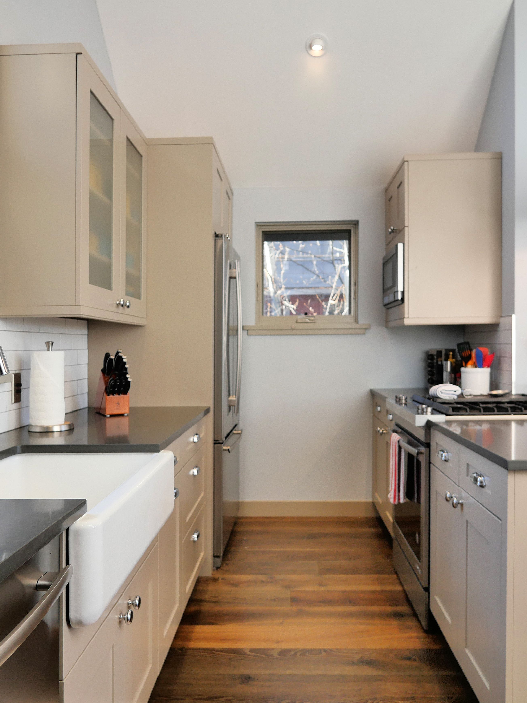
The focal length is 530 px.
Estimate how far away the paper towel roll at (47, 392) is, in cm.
208.7
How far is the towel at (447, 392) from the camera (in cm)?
325.2
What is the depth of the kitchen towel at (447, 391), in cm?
325.2
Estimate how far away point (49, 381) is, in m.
2.016
